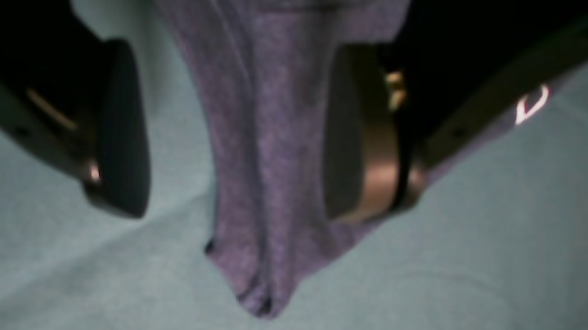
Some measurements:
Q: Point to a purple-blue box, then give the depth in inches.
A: I don't see the purple-blue box anywhere in the frame.
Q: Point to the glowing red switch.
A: There isn't a glowing red switch in this view.
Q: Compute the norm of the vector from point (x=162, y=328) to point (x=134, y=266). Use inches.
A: Approximately 1.1 inches
